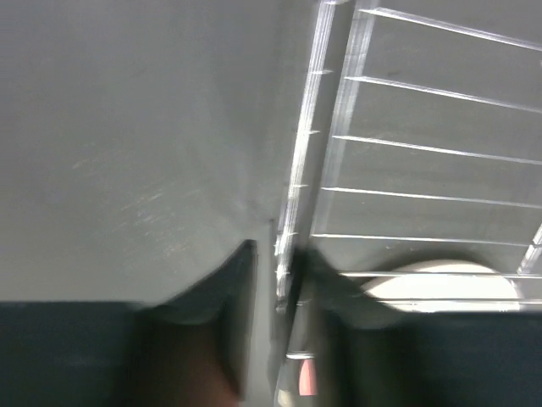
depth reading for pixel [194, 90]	17.5 cm
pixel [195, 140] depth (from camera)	18.7 cm
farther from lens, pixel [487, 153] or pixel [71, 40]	Pixel [487, 153]
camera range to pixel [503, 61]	20.1 cm
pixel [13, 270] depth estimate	19.9 cm
